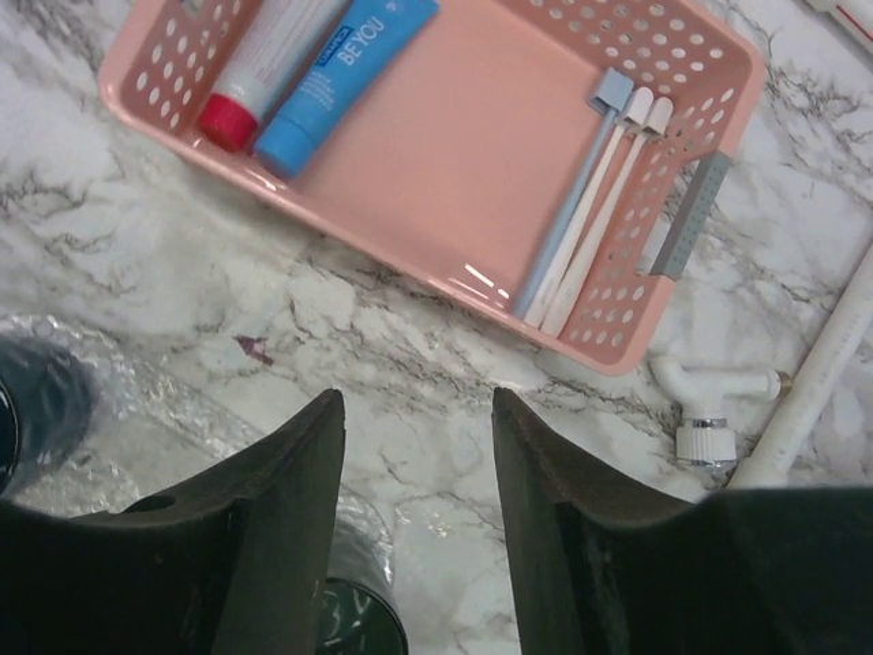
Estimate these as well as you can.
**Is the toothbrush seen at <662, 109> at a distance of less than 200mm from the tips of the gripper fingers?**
No

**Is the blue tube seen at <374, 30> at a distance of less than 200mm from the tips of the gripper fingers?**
No

